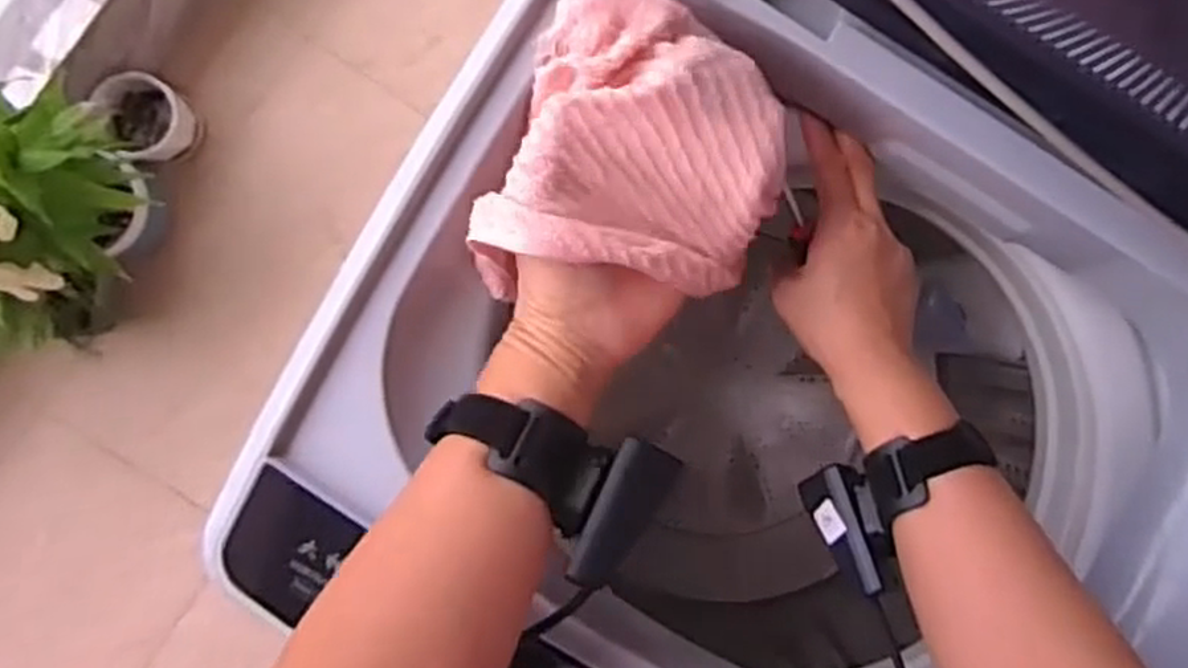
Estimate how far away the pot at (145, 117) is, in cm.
121.6
